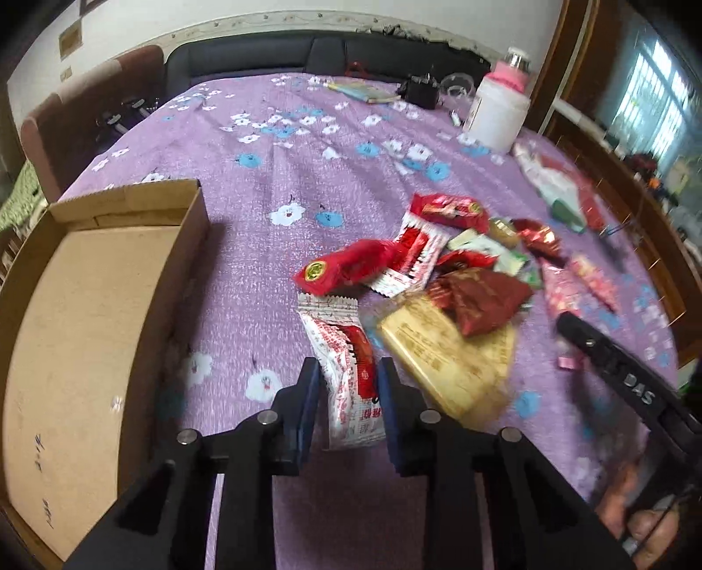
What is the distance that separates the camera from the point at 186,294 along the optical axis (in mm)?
147

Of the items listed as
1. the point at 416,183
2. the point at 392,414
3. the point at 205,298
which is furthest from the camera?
the point at 416,183

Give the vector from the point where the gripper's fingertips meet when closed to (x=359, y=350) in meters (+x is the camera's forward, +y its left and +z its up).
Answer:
(-0.014, -0.005, 0.010)

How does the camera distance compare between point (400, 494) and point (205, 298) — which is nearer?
point (400, 494)

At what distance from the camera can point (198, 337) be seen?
0.135m

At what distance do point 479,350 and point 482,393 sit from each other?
0.095 ft

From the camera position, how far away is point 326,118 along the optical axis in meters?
0.297

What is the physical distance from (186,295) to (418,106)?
0.476 meters

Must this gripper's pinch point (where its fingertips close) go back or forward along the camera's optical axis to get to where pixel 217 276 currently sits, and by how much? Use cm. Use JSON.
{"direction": "forward", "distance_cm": 2.7}

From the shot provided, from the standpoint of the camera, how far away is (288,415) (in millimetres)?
80

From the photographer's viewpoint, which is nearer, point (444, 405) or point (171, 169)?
point (444, 405)

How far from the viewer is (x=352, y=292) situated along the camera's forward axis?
0.533 feet

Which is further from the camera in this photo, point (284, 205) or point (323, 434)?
point (284, 205)

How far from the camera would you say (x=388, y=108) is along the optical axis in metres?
0.352

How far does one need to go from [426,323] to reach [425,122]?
1.143ft

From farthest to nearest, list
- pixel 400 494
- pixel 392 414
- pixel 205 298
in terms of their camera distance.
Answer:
pixel 205 298 → pixel 400 494 → pixel 392 414

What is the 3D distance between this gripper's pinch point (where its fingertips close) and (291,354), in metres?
0.032

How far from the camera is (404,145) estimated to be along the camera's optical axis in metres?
0.271

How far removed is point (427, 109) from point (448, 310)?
1.417ft

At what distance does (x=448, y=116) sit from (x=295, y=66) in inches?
41.01

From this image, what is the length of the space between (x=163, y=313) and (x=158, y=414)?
56 millimetres

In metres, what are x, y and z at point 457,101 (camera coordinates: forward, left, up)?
(0.437, -0.235, 0.420)

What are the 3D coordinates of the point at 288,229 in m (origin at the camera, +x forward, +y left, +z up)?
(0.184, 0.042, 0.046)

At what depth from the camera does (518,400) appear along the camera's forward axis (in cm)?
13.7

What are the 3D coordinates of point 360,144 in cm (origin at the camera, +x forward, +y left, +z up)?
(25.9, -1.3, 16.2)

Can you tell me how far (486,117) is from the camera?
291 mm

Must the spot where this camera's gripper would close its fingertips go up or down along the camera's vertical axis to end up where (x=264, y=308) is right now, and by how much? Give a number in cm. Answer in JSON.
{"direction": "up", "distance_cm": 2.7}
